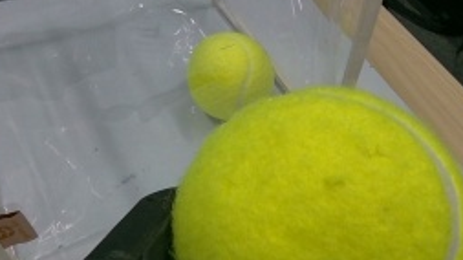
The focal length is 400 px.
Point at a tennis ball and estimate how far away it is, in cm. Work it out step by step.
Pixel: (231, 72)
Edges: (190, 93), (264, 50)
Size in pixels = √((264 − 190)² + (93 − 50)²) = 86 px
Physical size ≈ 6.4 cm
Depth = focal length × physical size / size in pixels = 400 × 6.4 / 86 = 29.8 cm
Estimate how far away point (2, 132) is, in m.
0.298
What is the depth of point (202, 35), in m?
0.379
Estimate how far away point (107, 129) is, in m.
0.311
